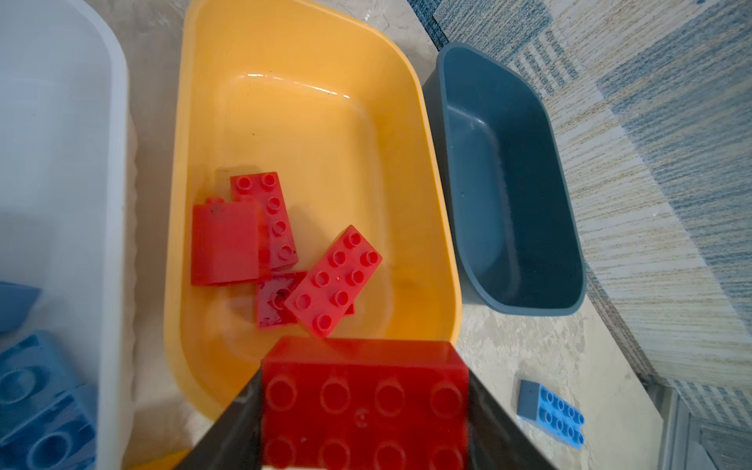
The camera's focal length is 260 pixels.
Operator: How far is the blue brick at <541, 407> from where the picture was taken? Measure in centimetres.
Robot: 24.6
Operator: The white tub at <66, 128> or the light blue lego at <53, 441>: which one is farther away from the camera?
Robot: white tub
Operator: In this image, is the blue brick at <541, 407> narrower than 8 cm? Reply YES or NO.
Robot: YES
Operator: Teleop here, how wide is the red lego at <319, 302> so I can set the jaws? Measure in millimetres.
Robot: 30
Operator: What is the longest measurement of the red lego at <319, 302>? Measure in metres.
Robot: 0.061
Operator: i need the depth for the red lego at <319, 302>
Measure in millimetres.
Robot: 153
